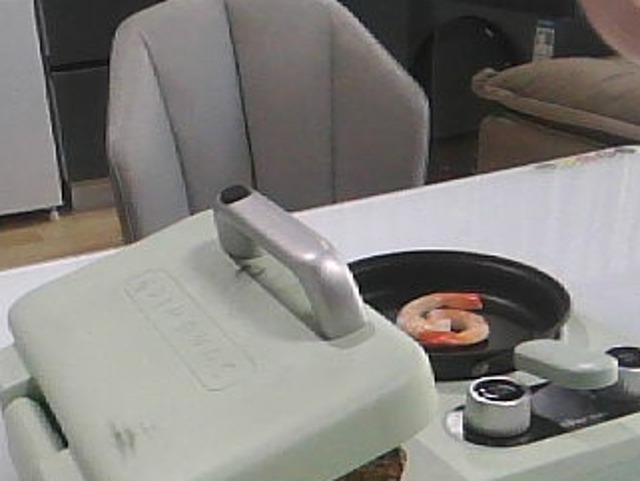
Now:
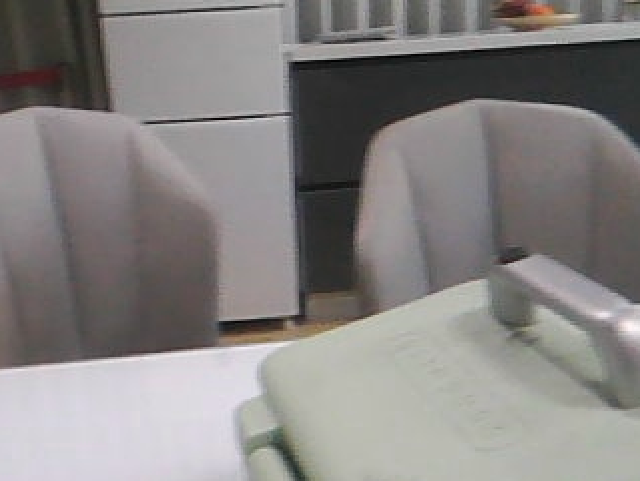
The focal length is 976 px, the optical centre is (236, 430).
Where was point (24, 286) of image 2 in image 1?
out of view
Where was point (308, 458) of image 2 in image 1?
[59, 408]
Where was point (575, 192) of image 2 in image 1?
[313, 79]
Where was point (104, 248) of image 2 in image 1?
out of view
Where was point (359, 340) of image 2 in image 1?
[101, 280]
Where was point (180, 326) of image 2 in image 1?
out of view
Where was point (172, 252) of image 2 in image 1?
out of view
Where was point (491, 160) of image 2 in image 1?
[232, 50]
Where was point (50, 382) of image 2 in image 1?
out of view
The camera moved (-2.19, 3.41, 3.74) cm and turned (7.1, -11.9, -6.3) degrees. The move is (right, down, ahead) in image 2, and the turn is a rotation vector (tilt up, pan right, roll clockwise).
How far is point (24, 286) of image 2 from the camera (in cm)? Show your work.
In image 1: out of view, so can't triangulate
Estimated depth ≈ 171.2 cm
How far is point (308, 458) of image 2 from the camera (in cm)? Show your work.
In image 1: (59, 408)
Lens distortion: small
Without the rotation = (59, 408) rotated by (-7.1, 11.9, 6.3) degrees = (260, 521)
Disparity in y = 521 - 458 = 63 px
Pixels from centre = 521 - 430 = 91 px
Depth = (focal length · move down - pixels from centre · move ahead) / disparity = (976 · 3.41 - 91 · 3.74) / 63 = (3328.16 - 340.34) / 63 = 2987.82 / 63 = 47.4 cm
